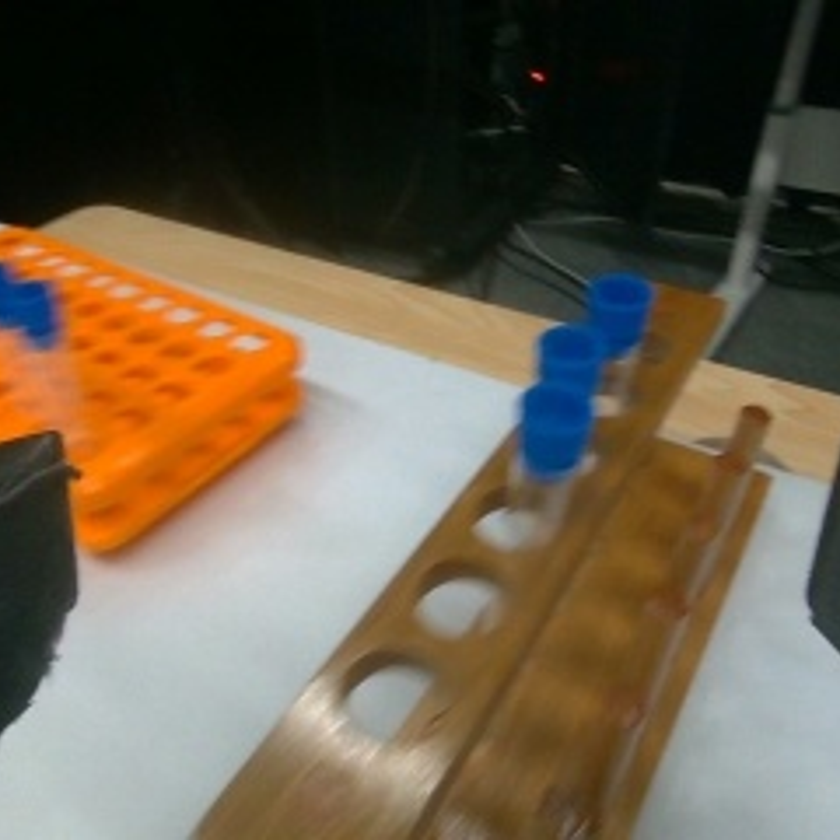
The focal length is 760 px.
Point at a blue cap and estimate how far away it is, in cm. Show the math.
Location: (551, 407)
Opposite edges: (556, 386), (556, 474)
Size in the image = 474 - 386 = 88 px
Real size: about 1.9 cm
Distance = focal length * real size / size in the image = 760 * 1.9 / 88 = 16.4 cm
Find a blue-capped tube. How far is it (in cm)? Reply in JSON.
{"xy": [617, 288], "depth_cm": 20.4}
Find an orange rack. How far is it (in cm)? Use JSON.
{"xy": [180, 365], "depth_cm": 32.7}
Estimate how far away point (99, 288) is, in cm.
38.8
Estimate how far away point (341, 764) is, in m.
0.146
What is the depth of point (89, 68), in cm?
137.4
